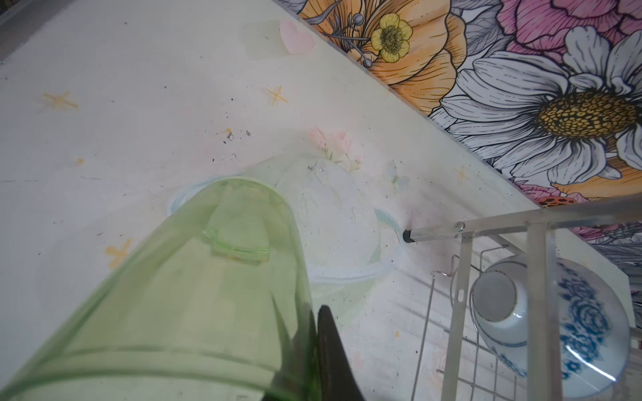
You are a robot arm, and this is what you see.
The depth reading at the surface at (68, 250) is 18 centimeters.
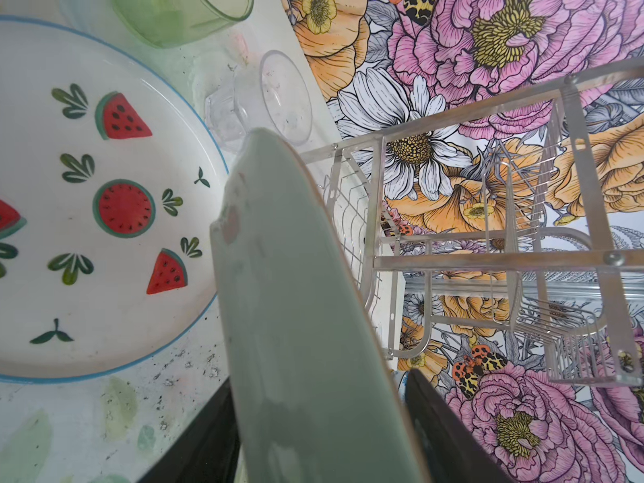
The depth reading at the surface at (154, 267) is 22 centimeters.
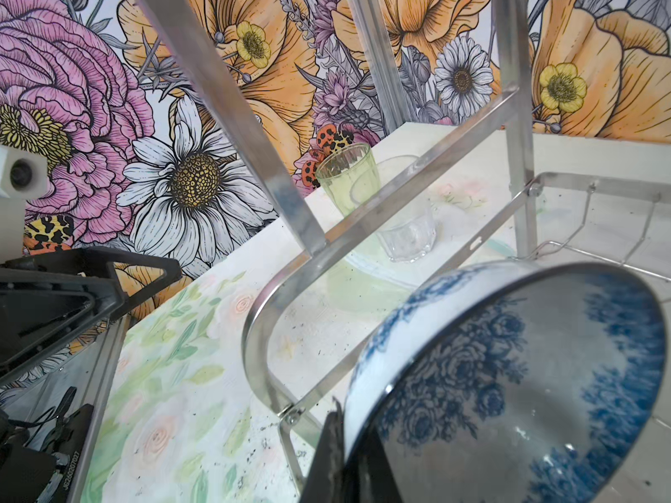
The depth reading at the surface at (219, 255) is 64 centimeters.
